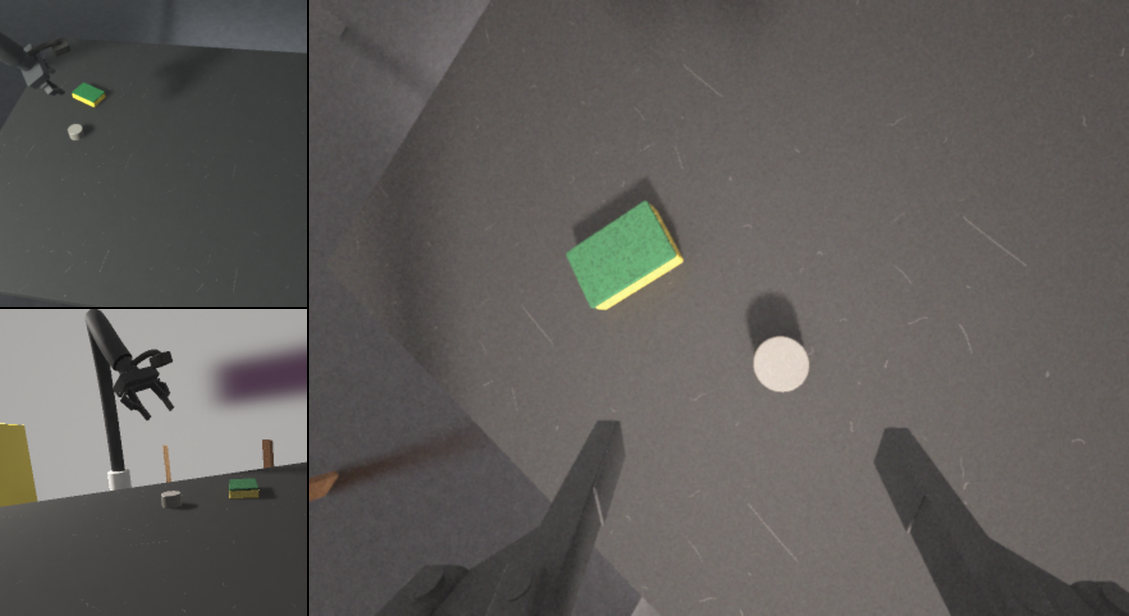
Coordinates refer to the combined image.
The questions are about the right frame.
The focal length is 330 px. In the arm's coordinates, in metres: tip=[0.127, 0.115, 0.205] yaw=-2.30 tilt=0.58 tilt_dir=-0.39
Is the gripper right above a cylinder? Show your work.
Cylinder: at (781, 364)
Spot straight below the gripper: (776, 371)
Error right in the picture ~ 0.004 m
Error up in the picture ~ 0.006 m
Picture right, in the arm's axes = (cos(yaw), sin(yaw)) = (cos(-2.30), sin(-2.30)) = (-0.666, -0.746)
Picture up, in the arm's axes = (-sin(yaw), cos(yaw)) = (0.746, -0.666)
Move = error right * picture right + error up * picture up = 0.004 * (-0.666, -0.746) + 0.006 * (0.746, -0.666) = (0.002, -0.007) m
Goal = tip + move = (0.127, 0.115) + (0.002, -0.007) = (0.129, 0.108) m
Length of the move = sqrt(0.002**2 + (-0.007)**2) = 0.007 m
Lined up (within 0.02 m)? 0.007 < 0.02, so yes
